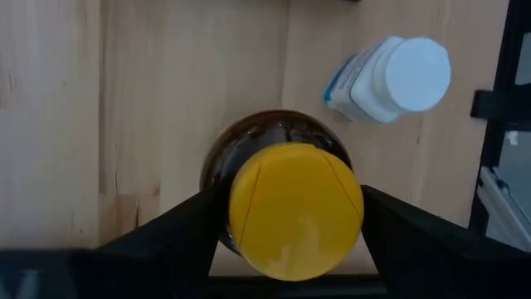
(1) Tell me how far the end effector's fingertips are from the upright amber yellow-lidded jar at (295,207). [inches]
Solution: 0.8 in
